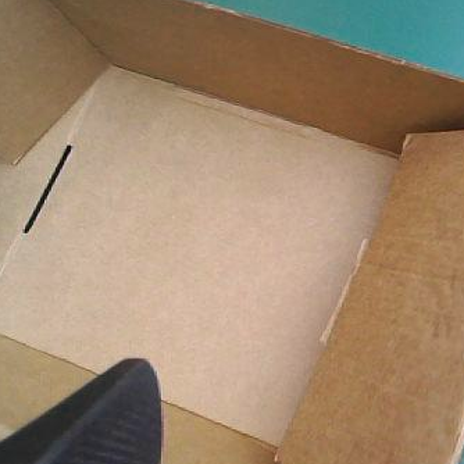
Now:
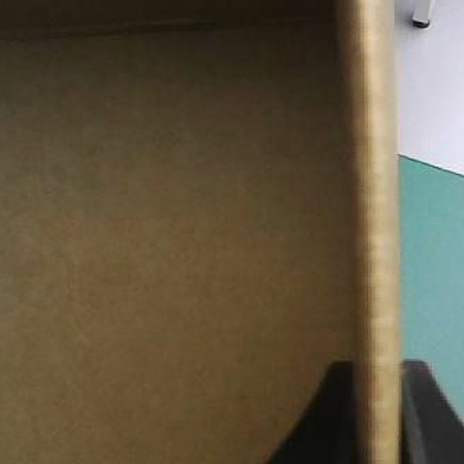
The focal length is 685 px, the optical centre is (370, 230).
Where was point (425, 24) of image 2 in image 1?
out of view
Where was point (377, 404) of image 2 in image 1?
moved
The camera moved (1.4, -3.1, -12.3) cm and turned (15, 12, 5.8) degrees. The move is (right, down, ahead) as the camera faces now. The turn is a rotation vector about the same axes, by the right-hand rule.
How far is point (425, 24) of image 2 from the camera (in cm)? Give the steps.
Match in image 1: out of view, so can't triangulate
Depth by eye ≈ 80.5 cm
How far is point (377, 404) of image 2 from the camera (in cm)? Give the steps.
Match in image 1: it moved, so can't triangulate
Depth by eye ≈ 8.3 cm
